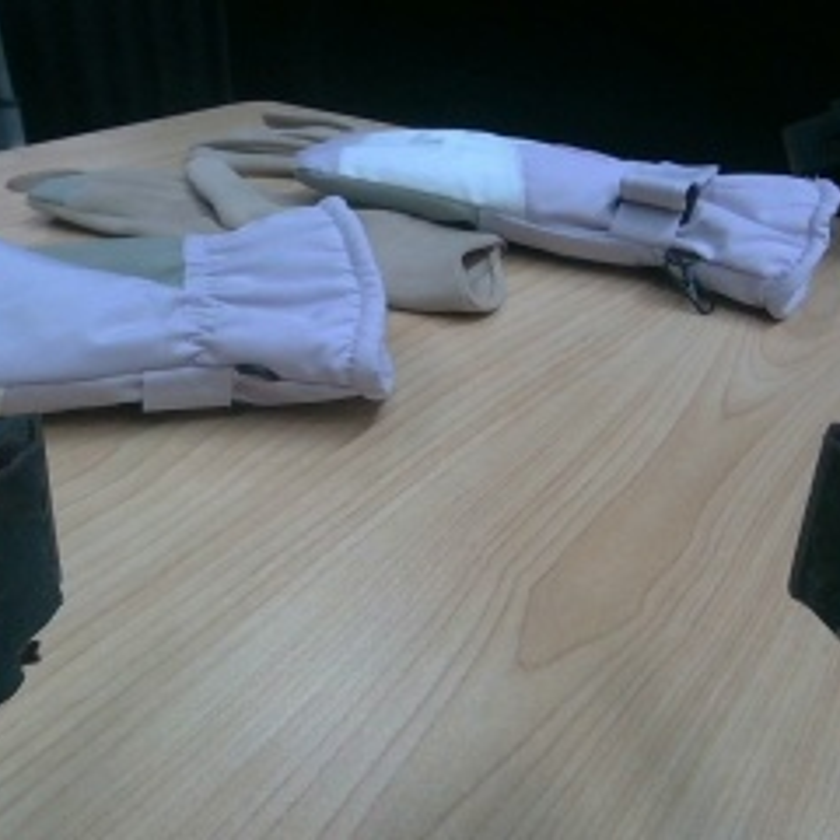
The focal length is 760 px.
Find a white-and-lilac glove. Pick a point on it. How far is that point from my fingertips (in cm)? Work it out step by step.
Where the fingertips would meet: at (418, 471), depth ≈ 11.4 cm
White-and-lilac glove: at (733, 229), depth ≈ 29.9 cm
Ahead = object depth - fingertip depth = 29.9 - 11.4 = 18.5 cm
Right of the fingertips ≈ 14.0 cm
Down from the fingertips ≈ -8.3 cm
Total distance = sqrt(ahead^2 + right^2 + down^2) = sqrt(18.5^2 + 14.0^2 + (-8.3)^2) = 24.6 cm
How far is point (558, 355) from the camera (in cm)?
27.4
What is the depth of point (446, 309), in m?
0.298
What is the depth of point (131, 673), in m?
0.157
